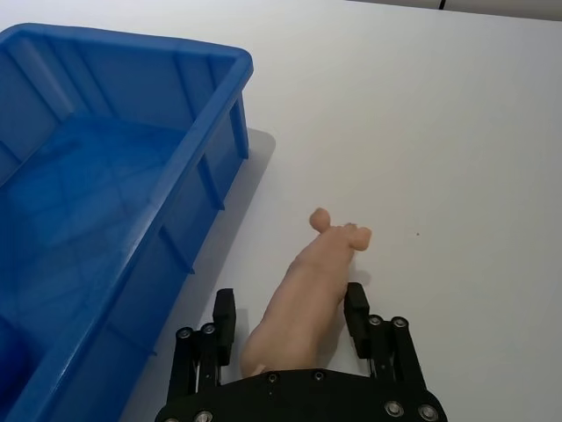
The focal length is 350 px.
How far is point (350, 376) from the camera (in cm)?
11.1
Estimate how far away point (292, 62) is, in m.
0.333
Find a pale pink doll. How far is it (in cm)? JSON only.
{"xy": [312, 285], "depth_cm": 15.1}
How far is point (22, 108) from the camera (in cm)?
24.9
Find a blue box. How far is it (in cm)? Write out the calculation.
Pixel: (133, 41)
Edge pixels: (126, 33), (126, 402)
Apparent size = 402 − 33 = 369 px
Physical size ≈ 22.0 cm
Depth = focal length × physical size ÷ apparent size = 350 × 22.0 ÷ 369 = 20.9 cm
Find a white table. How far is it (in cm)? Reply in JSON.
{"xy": [457, 132], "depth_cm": 27.1}
